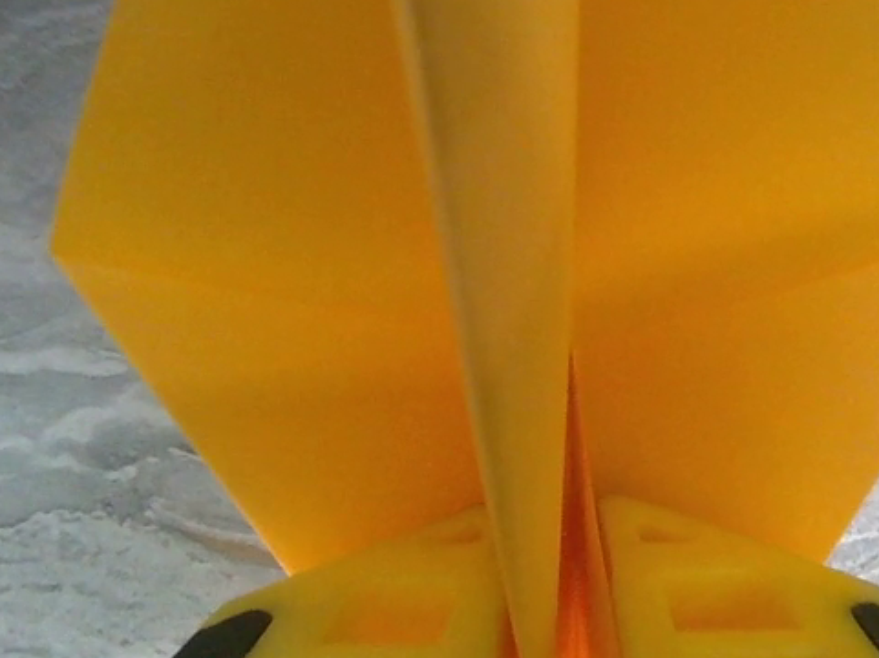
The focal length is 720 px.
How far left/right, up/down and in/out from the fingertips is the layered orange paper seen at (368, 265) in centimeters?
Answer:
Move the gripper 1.9 centimetres to the left, 4.0 centimetres up and 0.3 centimetres back.
